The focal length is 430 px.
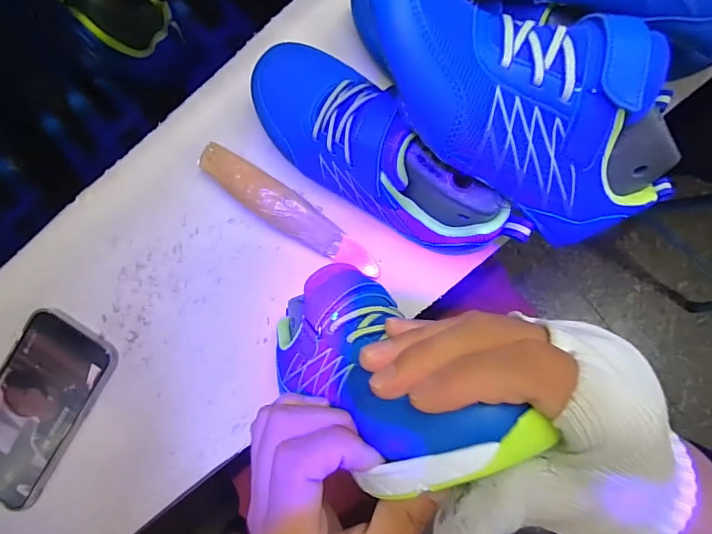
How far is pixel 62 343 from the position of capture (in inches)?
13.10

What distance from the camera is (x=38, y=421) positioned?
33.3 cm

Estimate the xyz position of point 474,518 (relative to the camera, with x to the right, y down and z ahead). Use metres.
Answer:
(0.041, 0.089, 0.150)

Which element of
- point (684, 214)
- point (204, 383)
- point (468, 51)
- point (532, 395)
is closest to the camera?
point (532, 395)

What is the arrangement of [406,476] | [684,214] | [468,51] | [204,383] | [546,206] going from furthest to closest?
[684,214], [204,383], [546,206], [468,51], [406,476]

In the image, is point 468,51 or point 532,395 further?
point 468,51

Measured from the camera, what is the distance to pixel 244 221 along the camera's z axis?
350 mm

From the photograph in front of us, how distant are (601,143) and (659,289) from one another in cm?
99.3

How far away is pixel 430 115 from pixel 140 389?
0.998 ft

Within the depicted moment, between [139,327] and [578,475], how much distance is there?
1.066 feet

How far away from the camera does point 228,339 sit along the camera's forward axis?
34.3 cm

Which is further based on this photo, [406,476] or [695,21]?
[695,21]

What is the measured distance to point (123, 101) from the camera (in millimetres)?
398

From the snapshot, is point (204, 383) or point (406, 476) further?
point (204, 383)

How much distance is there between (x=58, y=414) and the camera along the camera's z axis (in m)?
0.333

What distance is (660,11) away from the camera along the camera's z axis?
235mm

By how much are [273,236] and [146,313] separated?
127 millimetres

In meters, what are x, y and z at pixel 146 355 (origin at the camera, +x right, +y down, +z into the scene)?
(-0.179, 0.076, 0.347)

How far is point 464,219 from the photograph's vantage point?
0.289m

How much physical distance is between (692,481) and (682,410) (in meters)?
1.073

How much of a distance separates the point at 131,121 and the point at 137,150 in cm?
7.9

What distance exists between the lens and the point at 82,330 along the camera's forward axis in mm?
336

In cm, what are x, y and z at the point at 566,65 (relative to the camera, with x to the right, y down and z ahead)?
(10.3, -9.9, 22.5)
